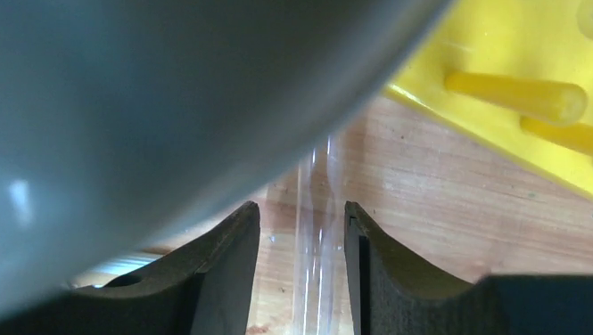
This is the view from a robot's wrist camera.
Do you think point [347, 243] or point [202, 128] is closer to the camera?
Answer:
point [347, 243]
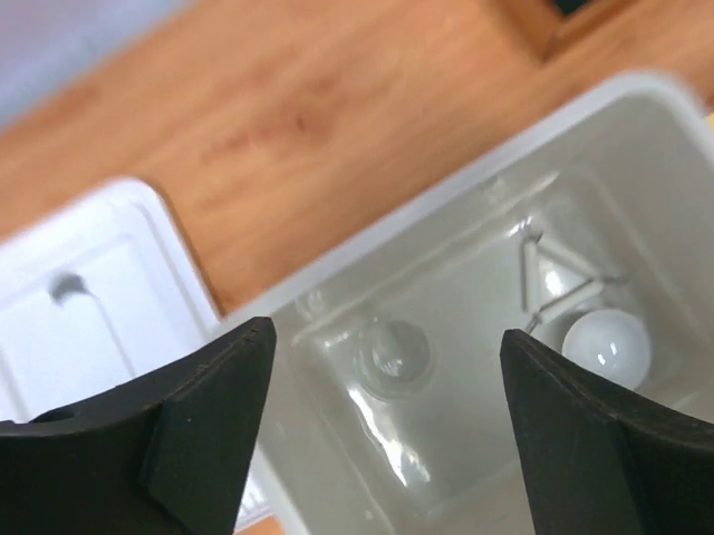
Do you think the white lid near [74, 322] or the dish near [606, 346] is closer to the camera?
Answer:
the dish
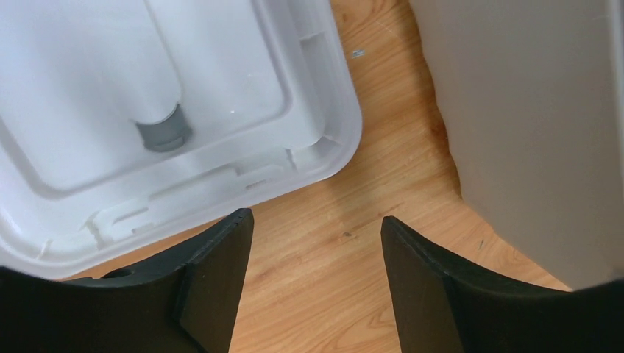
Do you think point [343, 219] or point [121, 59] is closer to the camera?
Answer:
point [121, 59]
